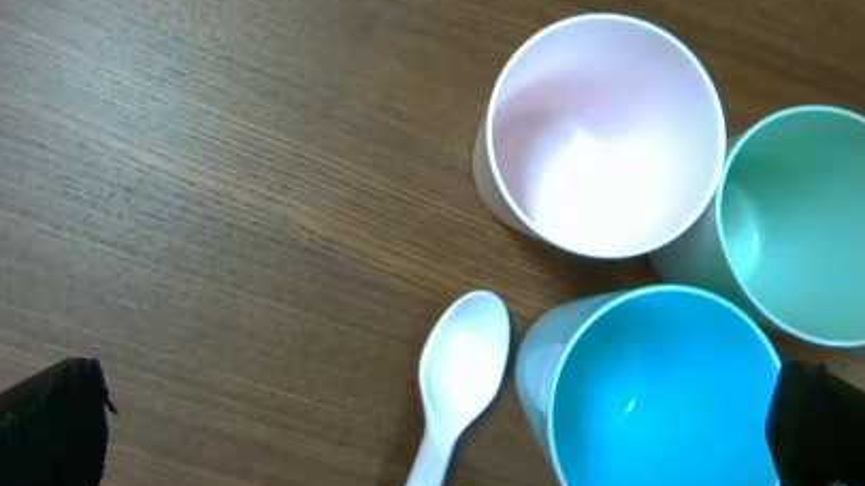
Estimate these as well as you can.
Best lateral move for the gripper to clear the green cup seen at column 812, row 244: left.
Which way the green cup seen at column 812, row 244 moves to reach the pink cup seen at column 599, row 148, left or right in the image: left.
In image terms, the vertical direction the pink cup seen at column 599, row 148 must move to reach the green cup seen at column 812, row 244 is down.
